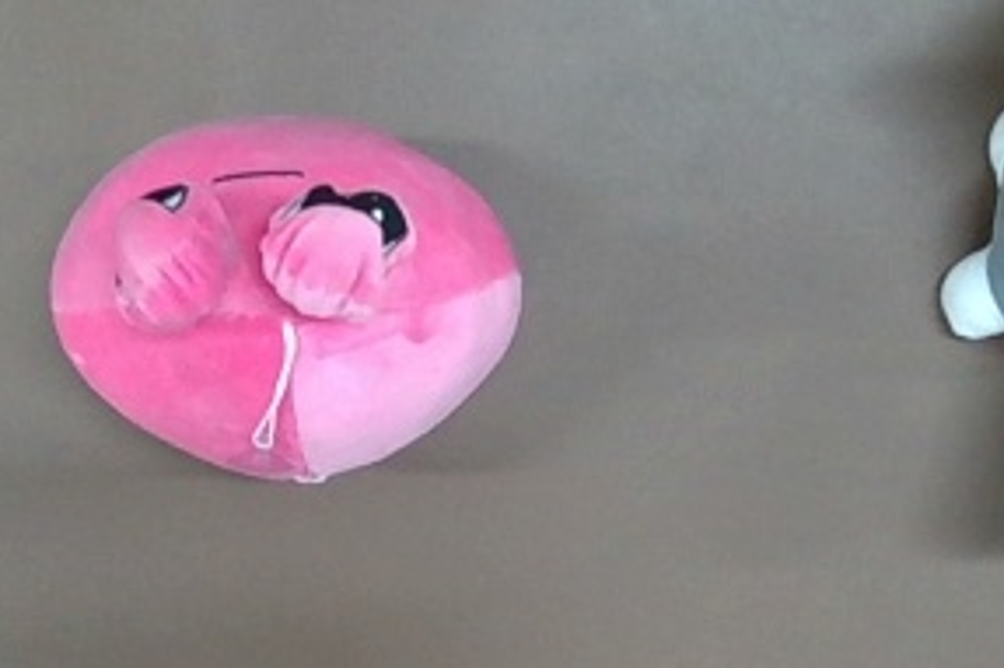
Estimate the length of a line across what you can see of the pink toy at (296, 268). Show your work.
True size ≈ 14.5 cm
Endpoints: (203, 455), (366, 130)
Size in the image = sqrt((366 - 203)^2 + (455 - 130)^2) = 364 px
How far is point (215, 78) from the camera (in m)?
0.62
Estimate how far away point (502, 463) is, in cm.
65.2
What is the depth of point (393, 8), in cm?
61.3
